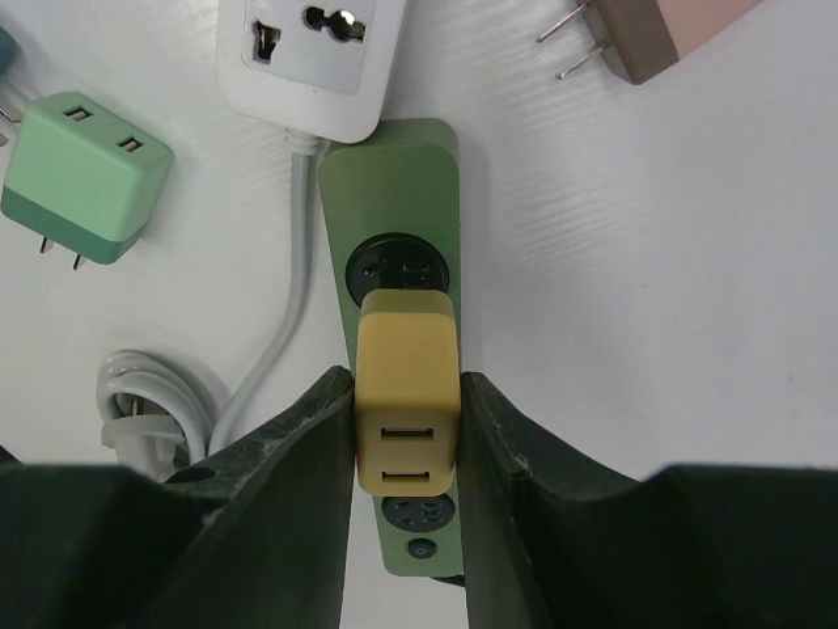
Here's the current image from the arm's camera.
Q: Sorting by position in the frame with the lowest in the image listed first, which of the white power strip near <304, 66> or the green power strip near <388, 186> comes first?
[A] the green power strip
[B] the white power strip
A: A
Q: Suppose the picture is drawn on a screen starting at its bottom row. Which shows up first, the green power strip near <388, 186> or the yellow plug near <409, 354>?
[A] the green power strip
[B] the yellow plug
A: B
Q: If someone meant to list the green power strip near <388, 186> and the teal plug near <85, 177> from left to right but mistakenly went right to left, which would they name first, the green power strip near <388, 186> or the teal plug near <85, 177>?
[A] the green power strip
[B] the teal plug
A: A
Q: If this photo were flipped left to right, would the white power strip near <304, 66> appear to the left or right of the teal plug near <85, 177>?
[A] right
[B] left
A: B
